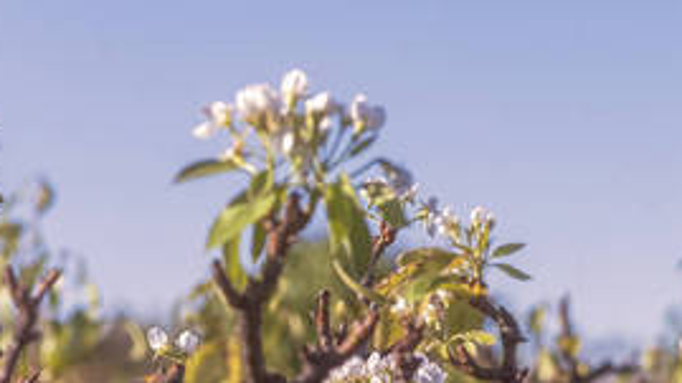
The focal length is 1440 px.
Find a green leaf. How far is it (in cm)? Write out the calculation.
Pixel: (348, 224)
Edges: (341, 176), (358, 272)
Size in pixels = sqrt((358 - 341)^2 + (272 - 176)^2) = 97 px
True size: about 4.9 cm
Depth = focal length * true size / size in pixels = 1440 * 4.9 / 97 = 72.7 cm
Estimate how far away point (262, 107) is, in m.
0.705
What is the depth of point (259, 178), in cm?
70.5
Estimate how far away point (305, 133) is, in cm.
70.5
